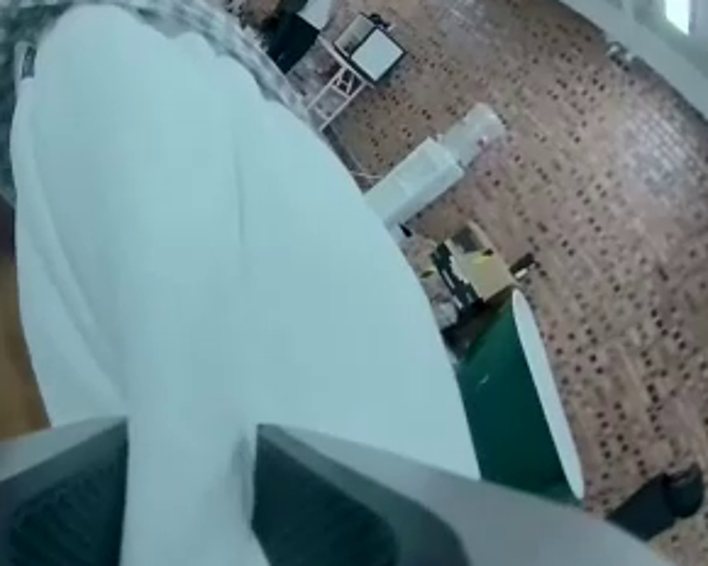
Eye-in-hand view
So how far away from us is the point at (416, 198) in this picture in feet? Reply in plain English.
Looking through the camera, the point at (416, 198) is about 9.6 ft away.
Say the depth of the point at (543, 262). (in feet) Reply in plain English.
The depth at the point at (543, 262) is 9.1 ft.
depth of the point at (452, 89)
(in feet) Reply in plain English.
The point at (452, 89) sits 10.4 ft from the camera.
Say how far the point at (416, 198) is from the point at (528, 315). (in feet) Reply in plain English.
The 3D distance between the point at (416, 198) and the point at (528, 315) comes to 3.8 ft.
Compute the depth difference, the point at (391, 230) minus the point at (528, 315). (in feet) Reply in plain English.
The point at (391, 230) sits deeper in the scene than the point at (528, 315), by 1.5 ft.
